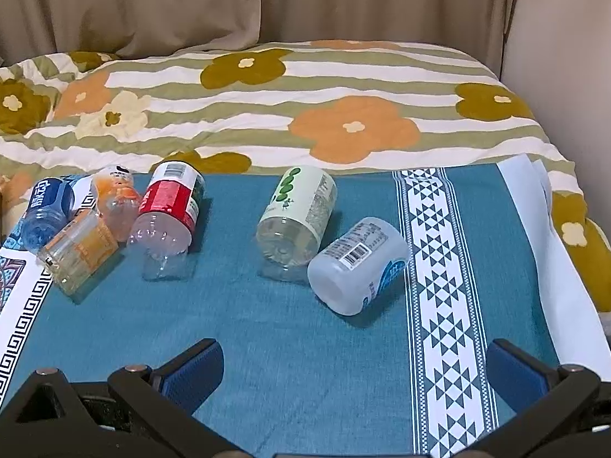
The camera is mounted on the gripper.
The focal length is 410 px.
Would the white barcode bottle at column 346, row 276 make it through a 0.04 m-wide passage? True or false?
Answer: False
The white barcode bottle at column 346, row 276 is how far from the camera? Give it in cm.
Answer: Somewhere near 32.1 cm.
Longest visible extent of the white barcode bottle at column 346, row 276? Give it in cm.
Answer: I make the white barcode bottle at column 346, row 276 about 8.8 cm.
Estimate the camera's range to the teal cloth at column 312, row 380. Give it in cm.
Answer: Close to 31.5 cm.
